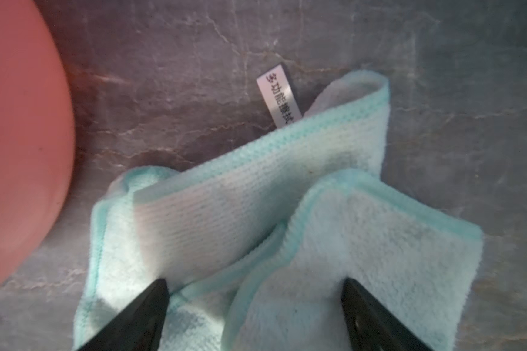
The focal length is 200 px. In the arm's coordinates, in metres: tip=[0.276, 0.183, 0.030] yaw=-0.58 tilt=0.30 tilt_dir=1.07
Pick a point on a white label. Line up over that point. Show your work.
White label: at (272, 81)
Going straight down, the gripper lands at: (262, 274)
Gap right in the image ≈ 0.003 m
Gap up in the image ≈ 0.090 m
Image right, in the arm's axes = (cos(yaw), sin(yaw)) = (cos(-0.58), sin(-0.58)) = (0.836, -0.548)
Image up, in the arm's axes = (-sin(yaw), cos(yaw)) = (0.548, 0.836)
Move = gap right · image right + gap up · image up = 0.003 · (0.836, -0.548) + 0.090 · (0.548, 0.836) = (0.052, 0.074) m
Goal = tip + move = (0.276, 0.183) + (0.052, 0.074) = (0.328, 0.257) m
Length of the move = √(0.052² + 0.074²) = 0.090 m
Already lined up (within 0.02 m)? 0.090 ≥ 0.02, so no
